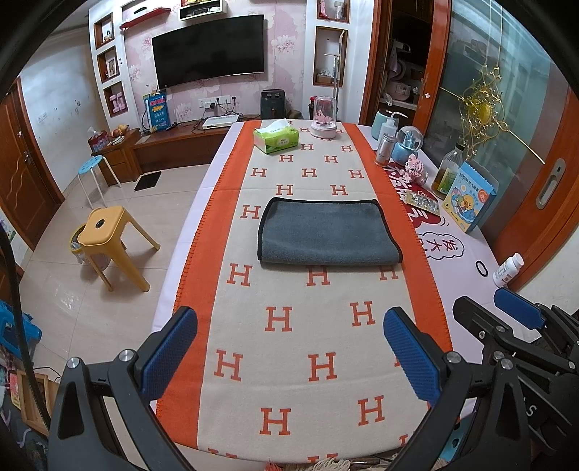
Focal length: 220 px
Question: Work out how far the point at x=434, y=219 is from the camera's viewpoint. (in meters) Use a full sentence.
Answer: The camera sees the point at x=434, y=219 at a depth of 0.537 m.

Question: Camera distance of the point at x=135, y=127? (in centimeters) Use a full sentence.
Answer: The distance from the camera to the point at x=135, y=127 is 180.5 cm.

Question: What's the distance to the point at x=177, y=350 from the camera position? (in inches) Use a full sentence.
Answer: The point at x=177, y=350 sits 3.3 in from the camera.

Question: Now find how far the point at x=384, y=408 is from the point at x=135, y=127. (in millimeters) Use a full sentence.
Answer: Measured point to point, the point at x=135, y=127 and the point at x=384, y=408 are 2892 mm apart.

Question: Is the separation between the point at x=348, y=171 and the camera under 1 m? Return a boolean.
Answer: true

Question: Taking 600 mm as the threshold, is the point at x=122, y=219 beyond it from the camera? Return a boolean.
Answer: true

